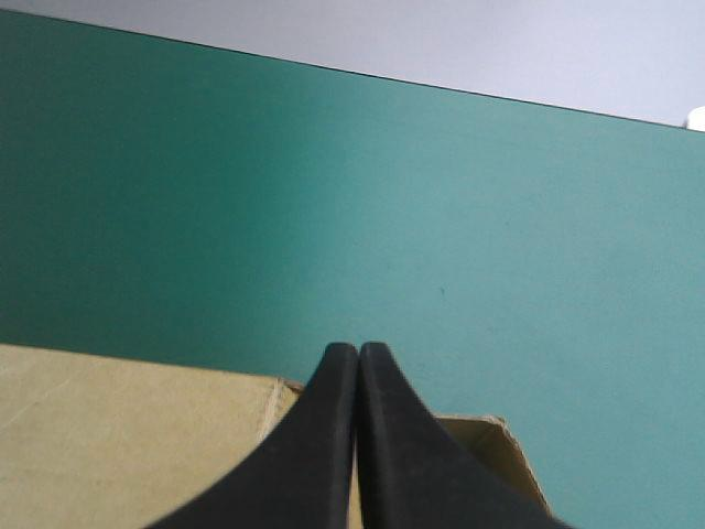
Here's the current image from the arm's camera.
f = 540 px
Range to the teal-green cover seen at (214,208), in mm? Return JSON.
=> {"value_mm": 513}
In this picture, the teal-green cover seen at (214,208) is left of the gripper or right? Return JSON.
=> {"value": "left"}
